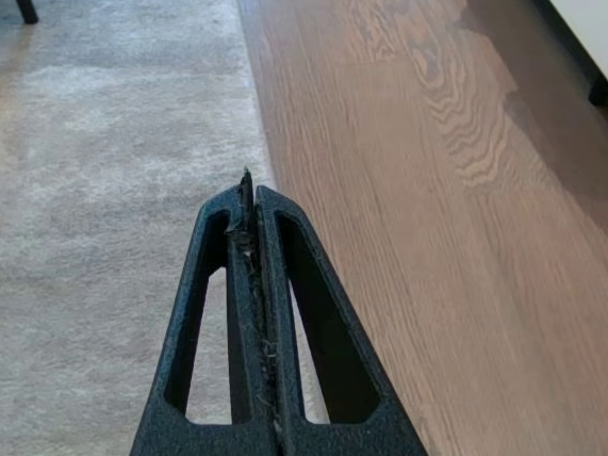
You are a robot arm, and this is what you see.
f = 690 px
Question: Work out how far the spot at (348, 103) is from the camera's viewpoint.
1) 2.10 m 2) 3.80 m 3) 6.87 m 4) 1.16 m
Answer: 4

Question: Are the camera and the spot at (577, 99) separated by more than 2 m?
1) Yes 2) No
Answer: 2

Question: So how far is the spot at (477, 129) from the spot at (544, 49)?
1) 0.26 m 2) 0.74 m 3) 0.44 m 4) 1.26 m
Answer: 1

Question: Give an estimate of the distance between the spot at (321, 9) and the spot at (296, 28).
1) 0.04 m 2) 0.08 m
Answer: 2

